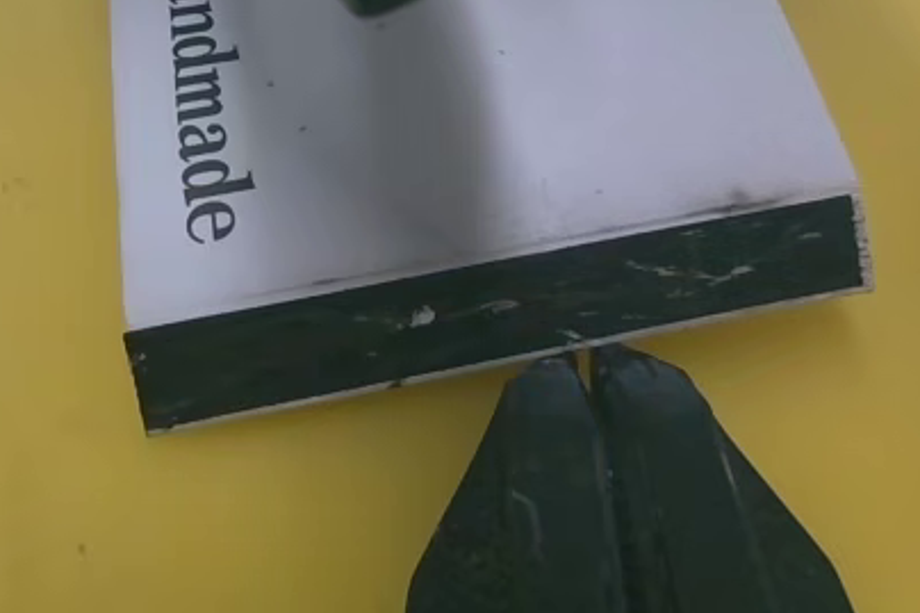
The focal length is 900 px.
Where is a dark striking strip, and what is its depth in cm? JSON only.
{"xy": [540, 304], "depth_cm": 9.9}
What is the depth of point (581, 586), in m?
0.064
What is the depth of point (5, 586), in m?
0.087
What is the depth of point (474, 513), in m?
0.073
